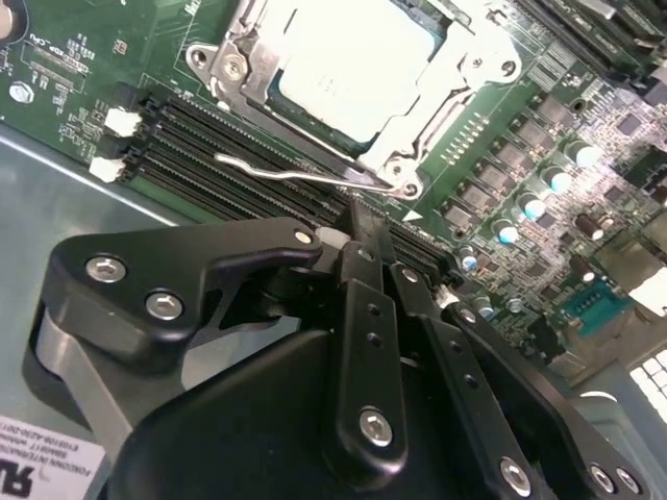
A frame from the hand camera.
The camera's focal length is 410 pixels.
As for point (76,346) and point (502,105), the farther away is point (502,105).
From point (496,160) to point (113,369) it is 15 cm.
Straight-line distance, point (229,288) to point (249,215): 9 cm.
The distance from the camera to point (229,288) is 10 cm.
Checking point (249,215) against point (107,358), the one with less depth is point (107,358).
